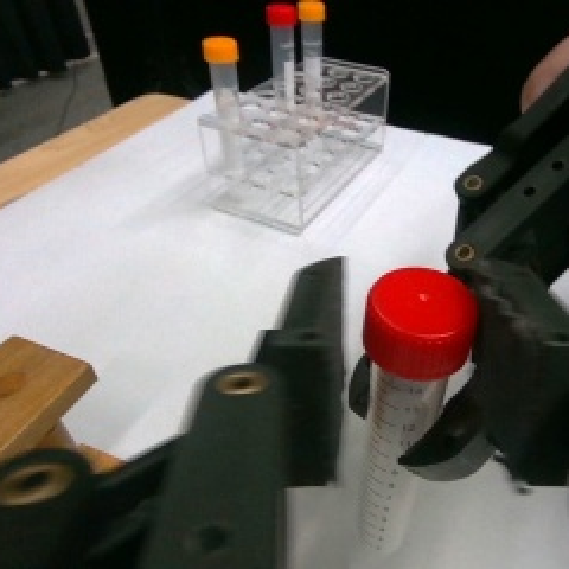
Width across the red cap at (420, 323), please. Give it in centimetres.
1.9 cm
